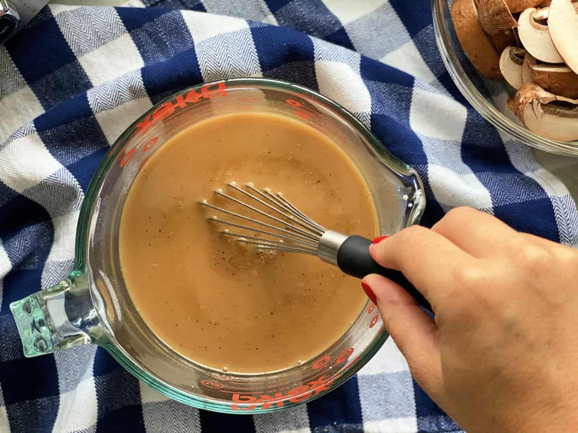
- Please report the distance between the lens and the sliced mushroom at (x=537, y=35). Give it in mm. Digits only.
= 463
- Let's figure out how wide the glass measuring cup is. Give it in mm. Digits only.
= 165
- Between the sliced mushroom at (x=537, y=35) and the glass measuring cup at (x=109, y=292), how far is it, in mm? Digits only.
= 259
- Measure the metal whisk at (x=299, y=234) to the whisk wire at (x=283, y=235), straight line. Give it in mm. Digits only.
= 12
